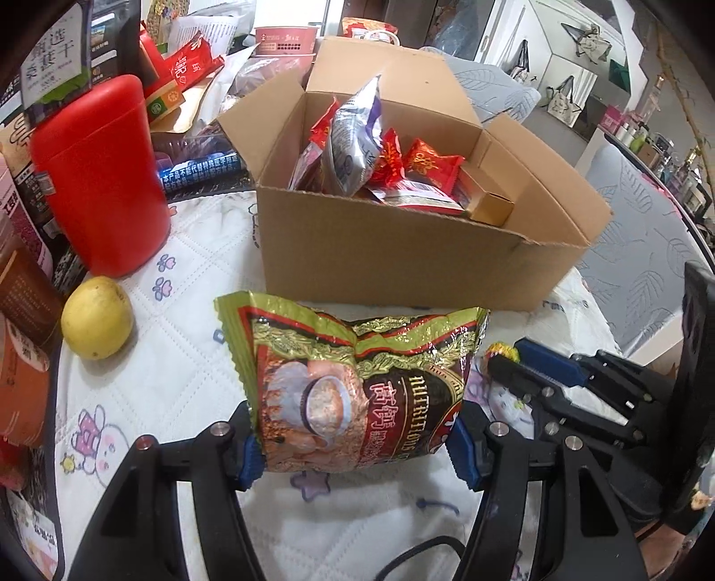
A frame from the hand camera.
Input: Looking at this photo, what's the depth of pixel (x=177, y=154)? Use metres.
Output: 0.230
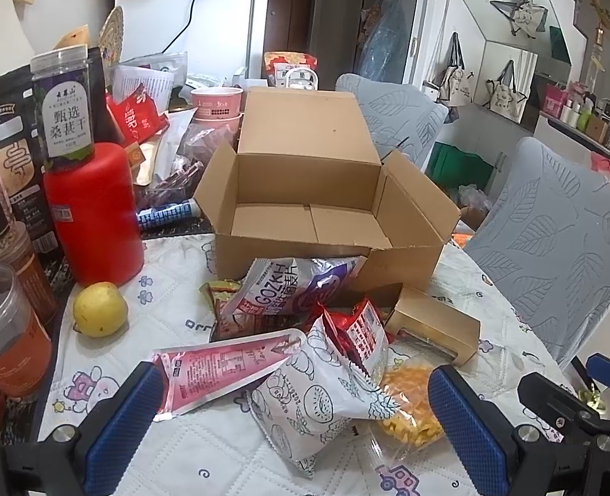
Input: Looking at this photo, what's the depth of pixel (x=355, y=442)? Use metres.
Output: 0.220
